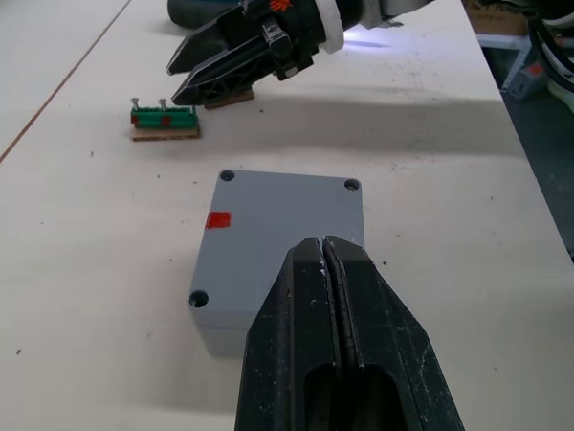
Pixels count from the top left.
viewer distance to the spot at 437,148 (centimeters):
29.3
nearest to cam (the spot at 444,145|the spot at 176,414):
spot at 176,414
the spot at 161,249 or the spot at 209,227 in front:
spot at 209,227
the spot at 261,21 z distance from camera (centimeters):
23.7
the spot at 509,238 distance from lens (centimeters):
24.2
